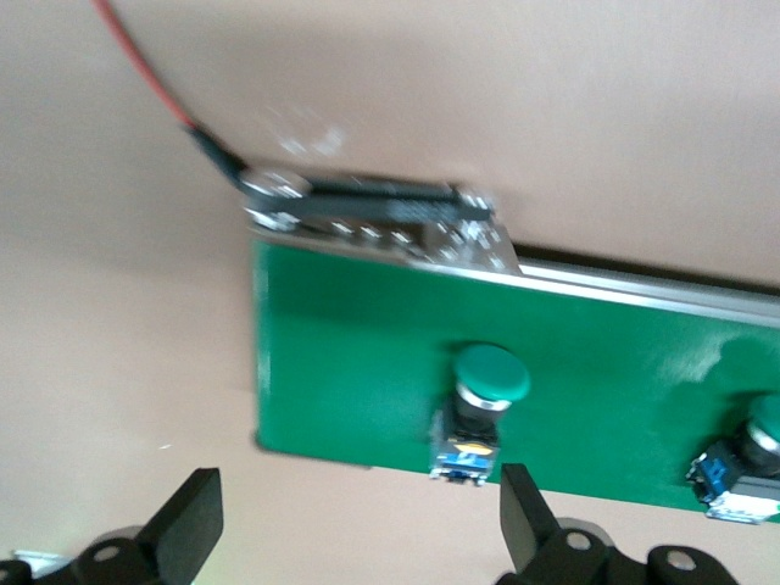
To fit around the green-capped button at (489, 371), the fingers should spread 1.5in.
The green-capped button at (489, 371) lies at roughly 9.8in from the camera.
